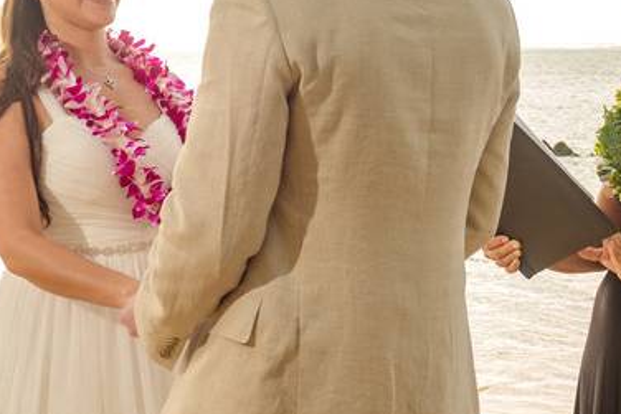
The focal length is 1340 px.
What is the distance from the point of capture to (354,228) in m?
2.19

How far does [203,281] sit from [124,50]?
6.38 feet

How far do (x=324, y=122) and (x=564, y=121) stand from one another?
5811 cm

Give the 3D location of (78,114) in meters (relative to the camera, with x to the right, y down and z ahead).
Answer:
(-0.61, -0.24, 3.51)

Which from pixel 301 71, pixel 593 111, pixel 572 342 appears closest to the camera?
pixel 301 71

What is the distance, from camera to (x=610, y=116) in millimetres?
4179

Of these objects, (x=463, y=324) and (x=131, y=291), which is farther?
(x=131, y=291)

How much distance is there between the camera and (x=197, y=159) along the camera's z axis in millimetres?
2170

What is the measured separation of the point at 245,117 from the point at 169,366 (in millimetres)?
568

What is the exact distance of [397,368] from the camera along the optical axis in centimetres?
226

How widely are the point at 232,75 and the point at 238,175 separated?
161mm

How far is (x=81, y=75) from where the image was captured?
12.2 feet

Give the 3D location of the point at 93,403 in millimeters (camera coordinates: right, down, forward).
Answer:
(-559, 504, 3470)

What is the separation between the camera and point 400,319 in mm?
2244

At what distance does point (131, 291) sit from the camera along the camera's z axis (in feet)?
11.0

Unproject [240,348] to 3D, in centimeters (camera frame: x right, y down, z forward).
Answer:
(-12, 24, 226)

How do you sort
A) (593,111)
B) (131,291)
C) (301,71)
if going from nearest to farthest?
(301,71)
(131,291)
(593,111)

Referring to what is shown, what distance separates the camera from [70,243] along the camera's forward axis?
353 cm

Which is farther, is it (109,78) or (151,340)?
(109,78)

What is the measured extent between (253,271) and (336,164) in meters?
0.24

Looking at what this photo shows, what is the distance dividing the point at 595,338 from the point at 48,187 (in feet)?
5.30

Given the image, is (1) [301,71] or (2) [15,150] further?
(2) [15,150]

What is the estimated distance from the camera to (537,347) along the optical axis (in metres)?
13.1
